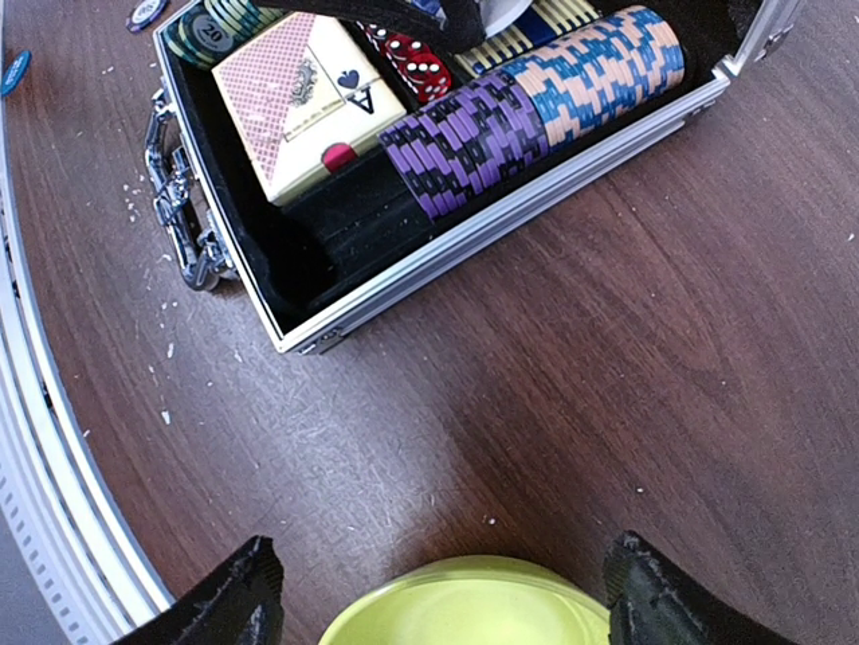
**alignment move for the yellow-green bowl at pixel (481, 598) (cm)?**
right 1.6, then down 8.1

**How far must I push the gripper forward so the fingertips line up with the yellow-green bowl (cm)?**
3.9

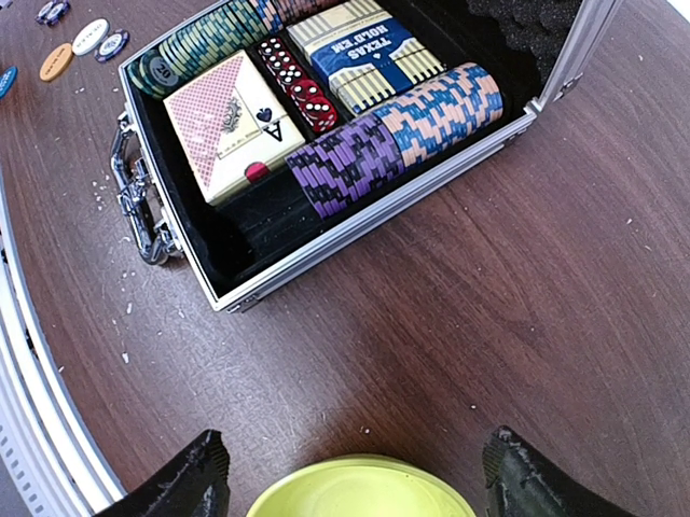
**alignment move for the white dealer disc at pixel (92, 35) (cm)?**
left 27.0, then up 19.1

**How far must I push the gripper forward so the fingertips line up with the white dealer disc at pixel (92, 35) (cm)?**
27.0

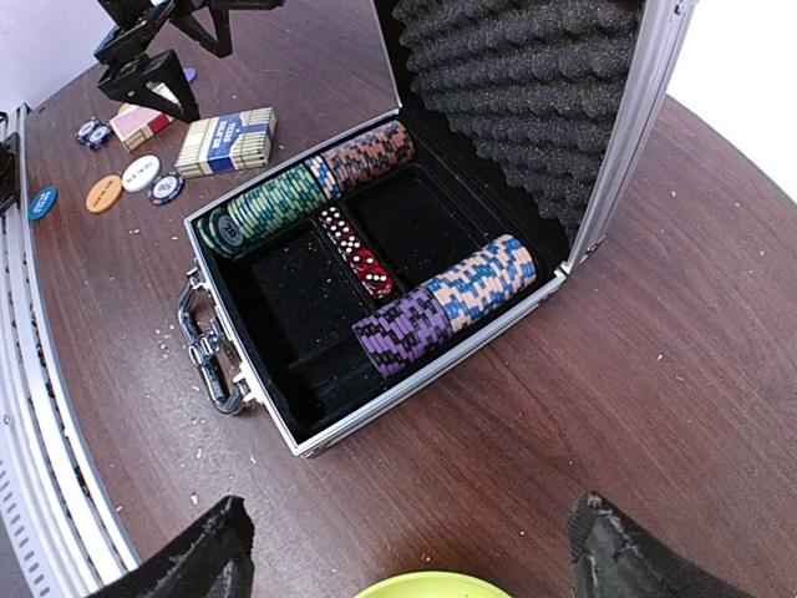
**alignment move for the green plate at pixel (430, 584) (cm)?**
right 1.2, then down 13.3

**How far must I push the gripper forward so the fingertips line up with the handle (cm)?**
17.4

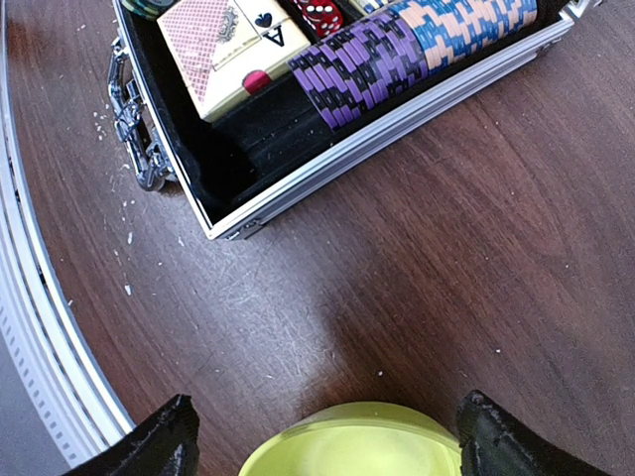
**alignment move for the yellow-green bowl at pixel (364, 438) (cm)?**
right 2.0, then down 7.0

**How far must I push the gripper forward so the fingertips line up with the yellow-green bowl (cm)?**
3.5

